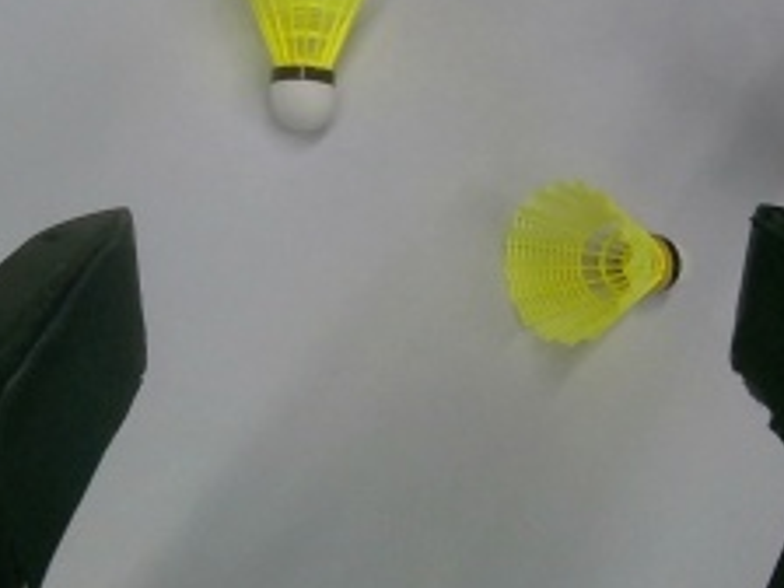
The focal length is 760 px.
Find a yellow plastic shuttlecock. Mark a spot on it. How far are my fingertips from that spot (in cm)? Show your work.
Where the fingertips would meet: at (434, 246), depth ≈ 11.2 cm
Yellow plastic shuttlecock: at (589, 264), depth ≈ 33.3 cm
Forward = object depth - fingertip depth = 33.3 - 11.2 = 22.1 cm
Right of the fingertips ≈ 9.0 cm
Down from the fingertips ≈ 2.1 cm
Straight-line distance = sqrt(forward^2 + right^2 + down^2) = sqrt(22.1^2 + 9.0^2 + 2.1^2) = 24.0 cm
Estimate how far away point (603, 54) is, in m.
0.39
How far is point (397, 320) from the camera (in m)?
0.30
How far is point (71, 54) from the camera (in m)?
0.30
